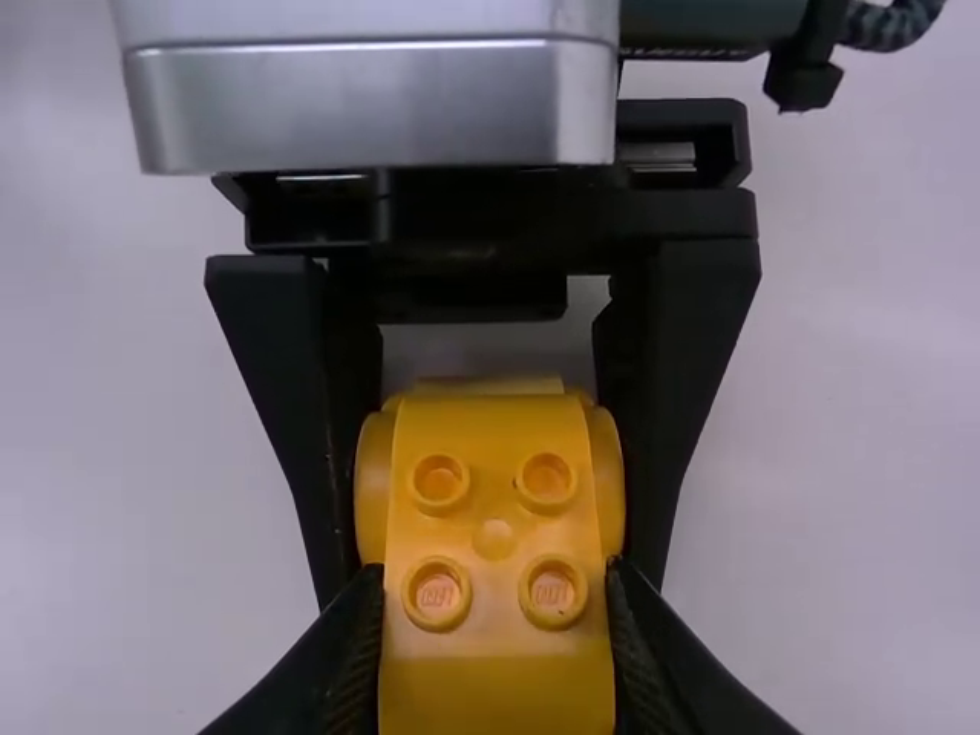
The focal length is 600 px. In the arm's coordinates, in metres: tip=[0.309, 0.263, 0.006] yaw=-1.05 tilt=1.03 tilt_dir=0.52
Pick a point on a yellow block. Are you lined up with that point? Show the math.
Yellow block: pixel (492, 506)
Going straight down, the gripper lands at: (496, 594)
Error right in the picture ≈ 0.000 m
Error up in the picture ≈ 0.010 m
Picture right, in the arm's axes = (cos(yaw), sin(yaw)) = (cos(-1.05), sin(-1.05)) = (0.498, -0.867)
Picture up, in the arm's axes = (-sin(yaw), cos(yaw)) = (0.867, 0.498)
Move = error right × picture right + error up × picture up = 0.000 × (0.498, -0.867) + 0.010 × (0.867, 0.498) = (0.009, 0.005) m
Target = tip + move = (0.309, 0.263) + (0.009, 0.005) = (0.318, 0.268) m
Length of the move = √(0.009² + 0.005²) = 0.010 m
Lined up (within 0.02 m)? 0.010 < 0.02, so yes
